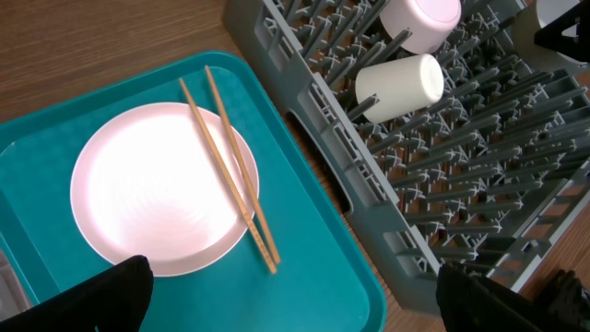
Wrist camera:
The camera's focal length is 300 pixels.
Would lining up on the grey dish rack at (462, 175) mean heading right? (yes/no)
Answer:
yes
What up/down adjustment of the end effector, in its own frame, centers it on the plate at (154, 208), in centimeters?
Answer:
down by 11.1 cm
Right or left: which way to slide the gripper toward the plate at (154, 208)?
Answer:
left
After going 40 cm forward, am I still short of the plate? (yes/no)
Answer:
no
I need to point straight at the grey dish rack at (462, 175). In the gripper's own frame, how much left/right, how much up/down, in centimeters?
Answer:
right by 24.2 cm, down by 13.0 cm
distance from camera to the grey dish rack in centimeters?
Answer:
43.3 cm
